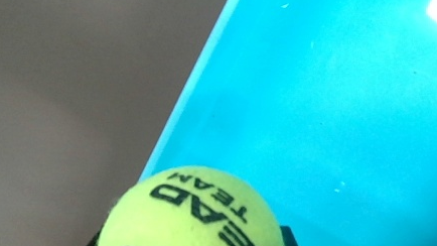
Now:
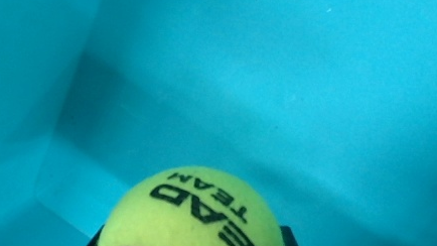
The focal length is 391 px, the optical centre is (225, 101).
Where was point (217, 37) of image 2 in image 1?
[295, 143]
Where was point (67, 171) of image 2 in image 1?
hidden
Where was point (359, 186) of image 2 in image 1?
[390, 236]
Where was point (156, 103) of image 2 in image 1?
hidden
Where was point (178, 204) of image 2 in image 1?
moved
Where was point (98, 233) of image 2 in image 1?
on the gripper
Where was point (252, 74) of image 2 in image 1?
[318, 166]
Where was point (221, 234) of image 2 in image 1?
moved
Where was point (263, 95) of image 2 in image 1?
[325, 180]
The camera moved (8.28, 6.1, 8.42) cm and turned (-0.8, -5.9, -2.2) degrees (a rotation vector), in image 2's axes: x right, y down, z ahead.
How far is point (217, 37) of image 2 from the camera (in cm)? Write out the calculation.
Match in image 1: (295, 143)
Lens distortion: small
With the camera's turn undone = (295, 143) rotated by (0.8, 5.9, 2.2) degrees = (336, 142)
Parallax in x = 336 − 217 = 119 px
Pixels from centre = 336 − 225 = 111 px
Depth = (focal length × move right − pixels from centre × move ahead) ÷ parallax = (391 × 8.28 − 111 × 8.42) ÷ 119 = (3237.48 − 934.62) ÷ 119 = 2302.86 ÷ 119 = 19.4 cm
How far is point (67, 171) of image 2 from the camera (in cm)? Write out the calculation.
Match in image 1: hidden, so can't triangulate
Estimated depth ≈ 24.8 cm
